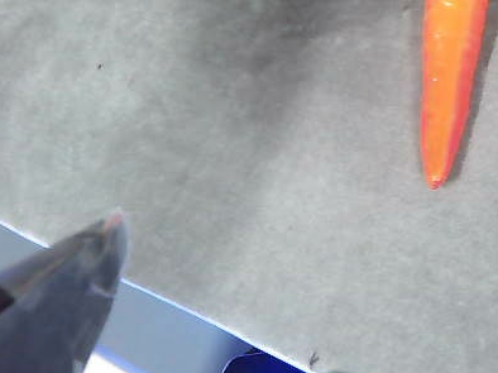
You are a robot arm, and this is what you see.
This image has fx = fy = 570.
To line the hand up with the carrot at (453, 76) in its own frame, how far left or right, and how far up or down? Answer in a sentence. Go 81 mm right and 33 mm down.
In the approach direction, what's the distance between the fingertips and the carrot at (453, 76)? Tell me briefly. Estimated 233 mm.
